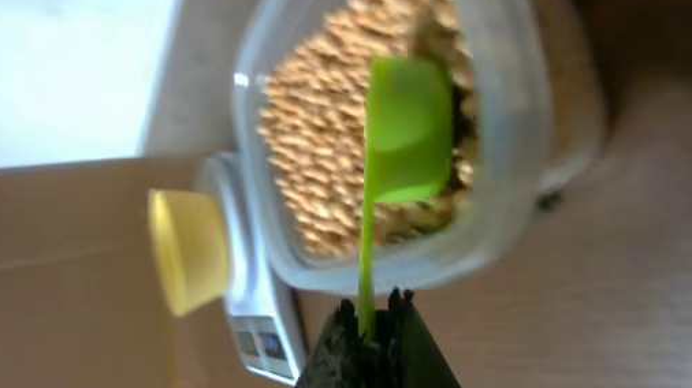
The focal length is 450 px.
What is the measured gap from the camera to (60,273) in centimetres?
102.7

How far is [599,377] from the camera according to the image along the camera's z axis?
0.156 meters

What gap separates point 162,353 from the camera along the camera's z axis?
3.587ft

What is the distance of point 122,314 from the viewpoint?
1.069m

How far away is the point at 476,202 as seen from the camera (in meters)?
0.099

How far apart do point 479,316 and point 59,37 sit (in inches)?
26.93

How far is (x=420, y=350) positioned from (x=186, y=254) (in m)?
0.330

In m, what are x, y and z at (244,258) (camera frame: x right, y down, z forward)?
(-0.086, 0.055, 0.380)

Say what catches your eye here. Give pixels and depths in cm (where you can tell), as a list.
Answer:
- green scoop [404,131]: 12.1 cm
- bowl [189,253]: 36.9 cm
- clear tub [516,118]
- beans [316,145]: 19.2 cm
- scale [259,329]: 41.4 cm

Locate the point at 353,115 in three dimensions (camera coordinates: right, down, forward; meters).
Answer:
(0.003, -0.031, 0.174)

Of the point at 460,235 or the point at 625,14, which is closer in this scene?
the point at 460,235

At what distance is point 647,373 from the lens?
0.141m

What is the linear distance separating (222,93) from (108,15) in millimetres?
255

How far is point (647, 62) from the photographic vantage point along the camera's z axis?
12.9 centimetres

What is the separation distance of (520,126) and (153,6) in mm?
637

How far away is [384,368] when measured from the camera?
72mm

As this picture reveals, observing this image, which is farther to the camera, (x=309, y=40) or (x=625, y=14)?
(x=309, y=40)
